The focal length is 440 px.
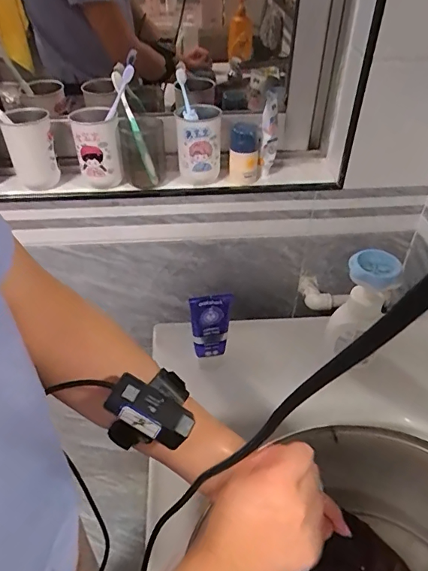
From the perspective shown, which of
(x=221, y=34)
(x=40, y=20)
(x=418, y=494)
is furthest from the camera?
(x=221, y=34)

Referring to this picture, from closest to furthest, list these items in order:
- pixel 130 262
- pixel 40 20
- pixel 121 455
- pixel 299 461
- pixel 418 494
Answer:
pixel 299 461, pixel 418 494, pixel 130 262, pixel 40 20, pixel 121 455

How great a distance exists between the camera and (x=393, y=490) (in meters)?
0.530

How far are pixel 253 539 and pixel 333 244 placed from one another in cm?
66.8

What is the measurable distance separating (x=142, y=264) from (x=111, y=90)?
0.324 metres

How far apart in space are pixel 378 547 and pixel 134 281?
602 mm

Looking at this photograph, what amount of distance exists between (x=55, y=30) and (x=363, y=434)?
1249mm

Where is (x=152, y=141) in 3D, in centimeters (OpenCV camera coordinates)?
(-10.6, -24.8, 75.7)

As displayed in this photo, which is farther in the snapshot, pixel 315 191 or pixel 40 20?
pixel 40 20

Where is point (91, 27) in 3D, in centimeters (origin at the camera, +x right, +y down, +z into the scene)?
(-32.0, -67.6, 114.8)

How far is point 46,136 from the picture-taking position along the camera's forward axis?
0.715m

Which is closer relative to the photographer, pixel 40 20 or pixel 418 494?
pixel 418 494

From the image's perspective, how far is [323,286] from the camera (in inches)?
38.30

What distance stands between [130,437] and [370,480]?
331mm

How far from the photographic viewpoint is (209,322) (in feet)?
2.028

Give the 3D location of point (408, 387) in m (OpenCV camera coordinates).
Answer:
(0.310, 0.162, 0.699)

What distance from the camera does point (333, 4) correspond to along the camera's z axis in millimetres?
741

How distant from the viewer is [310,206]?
2.686 feet

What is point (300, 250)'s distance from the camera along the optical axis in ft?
2.866

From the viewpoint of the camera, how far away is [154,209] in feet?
2.568

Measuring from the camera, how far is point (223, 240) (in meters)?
0.844

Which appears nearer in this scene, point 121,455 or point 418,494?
point 418,494

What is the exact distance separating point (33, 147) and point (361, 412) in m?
0.673
